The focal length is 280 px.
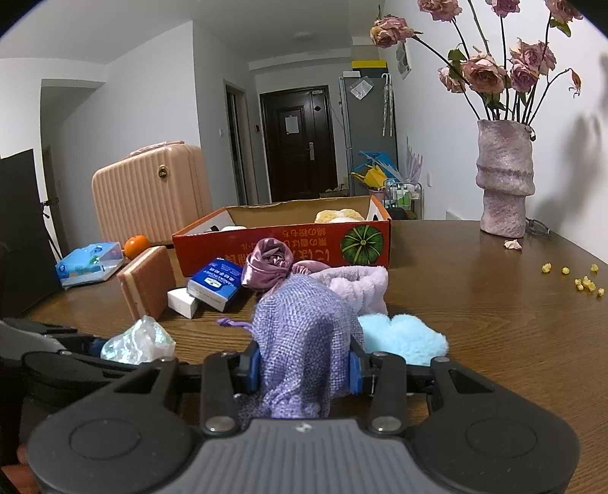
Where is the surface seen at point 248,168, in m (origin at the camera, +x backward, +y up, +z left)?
(-3.850, 1.537, 0.814)

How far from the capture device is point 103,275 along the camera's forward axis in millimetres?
457

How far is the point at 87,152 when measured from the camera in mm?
2623

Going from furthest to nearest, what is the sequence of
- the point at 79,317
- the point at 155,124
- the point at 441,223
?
the point at 155,124
the point at 441,223
the point at 79,317

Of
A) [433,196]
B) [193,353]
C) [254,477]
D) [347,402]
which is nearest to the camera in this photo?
[254,477]

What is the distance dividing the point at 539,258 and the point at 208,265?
525mm

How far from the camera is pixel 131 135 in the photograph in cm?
250.7

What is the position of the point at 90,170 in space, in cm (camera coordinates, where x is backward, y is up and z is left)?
(-272.3, 136.5, 280.9)

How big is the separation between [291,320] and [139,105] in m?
3.483

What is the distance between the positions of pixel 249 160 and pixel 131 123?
1.825 metres

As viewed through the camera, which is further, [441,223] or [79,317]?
[441,223]

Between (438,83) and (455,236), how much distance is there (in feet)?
4.189

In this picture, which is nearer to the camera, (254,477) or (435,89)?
(254,477)

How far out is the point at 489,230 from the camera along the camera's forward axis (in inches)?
19.58

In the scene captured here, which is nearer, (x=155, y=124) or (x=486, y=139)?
(x=486, y=139)

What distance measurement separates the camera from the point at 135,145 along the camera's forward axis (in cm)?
255.4

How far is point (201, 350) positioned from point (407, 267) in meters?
0.292

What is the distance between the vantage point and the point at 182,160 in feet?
1.773

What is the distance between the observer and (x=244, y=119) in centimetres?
368.8

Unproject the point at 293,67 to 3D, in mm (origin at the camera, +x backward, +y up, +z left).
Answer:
(-3782, 3454, 195)

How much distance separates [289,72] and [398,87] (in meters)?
2.645

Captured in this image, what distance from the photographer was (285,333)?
118mm

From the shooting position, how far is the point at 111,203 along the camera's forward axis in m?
0.574
